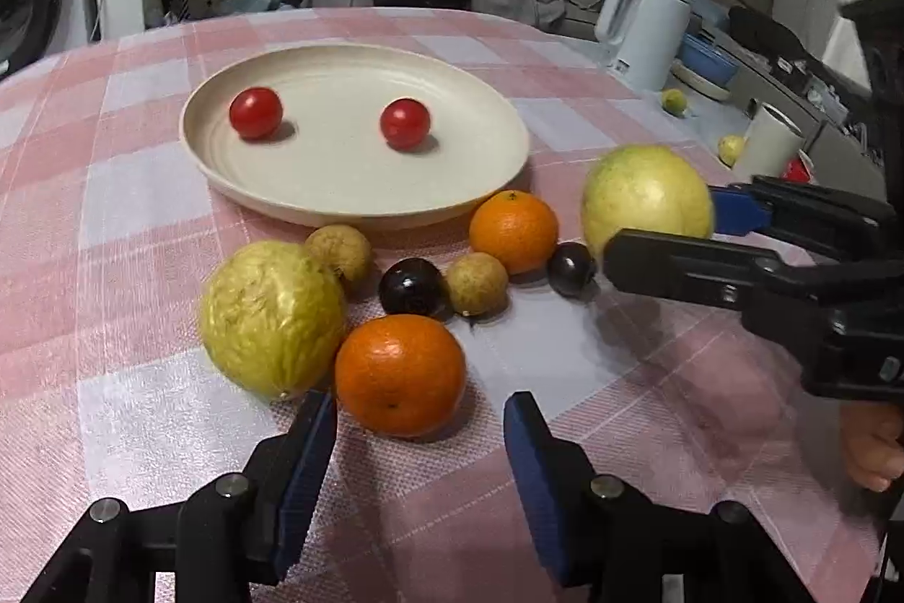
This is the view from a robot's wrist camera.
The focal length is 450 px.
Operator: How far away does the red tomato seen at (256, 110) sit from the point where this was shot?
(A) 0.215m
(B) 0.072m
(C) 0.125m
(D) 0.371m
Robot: (A) 0.215m
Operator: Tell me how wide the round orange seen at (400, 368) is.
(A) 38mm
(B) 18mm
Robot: (A) 38mm
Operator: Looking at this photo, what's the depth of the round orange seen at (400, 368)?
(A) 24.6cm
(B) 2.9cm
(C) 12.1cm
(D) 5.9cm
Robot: (C) 12.1cm
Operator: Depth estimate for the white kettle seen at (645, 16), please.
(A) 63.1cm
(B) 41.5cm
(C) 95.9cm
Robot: (A) 63.1cm
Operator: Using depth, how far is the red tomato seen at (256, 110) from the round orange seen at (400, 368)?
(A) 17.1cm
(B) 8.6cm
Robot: (A) 17.1cm
